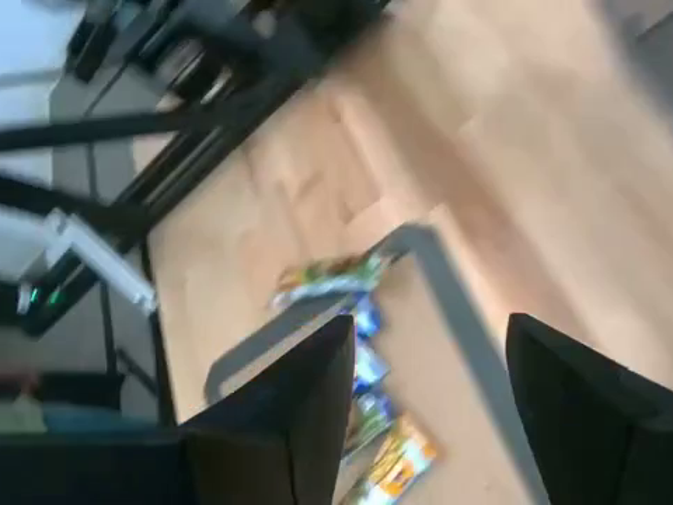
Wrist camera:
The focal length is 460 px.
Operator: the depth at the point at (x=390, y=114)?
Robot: Estimated at 41.5 centimeters.
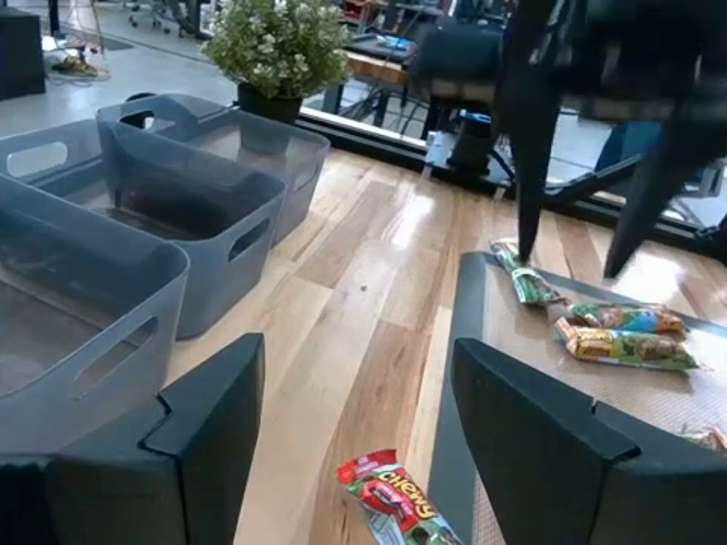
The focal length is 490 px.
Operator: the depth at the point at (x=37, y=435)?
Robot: Estimated at 19.1 centimeters.
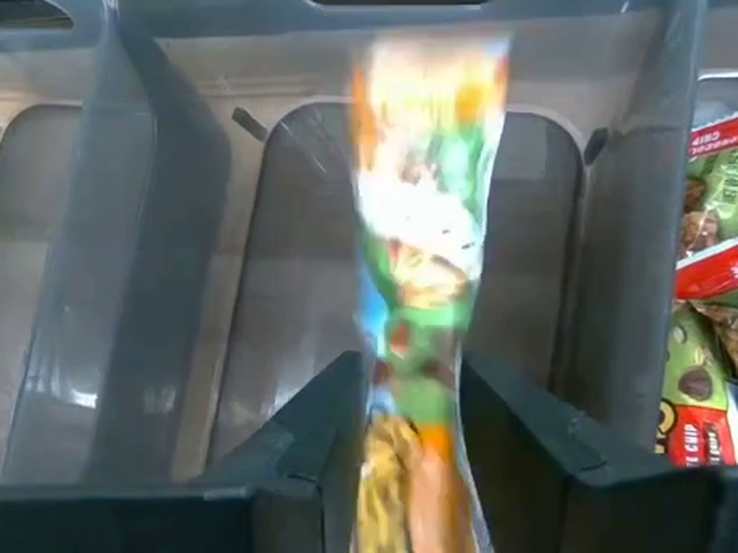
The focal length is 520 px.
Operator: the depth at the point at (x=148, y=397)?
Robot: Estimated at 17.5 centimeters.
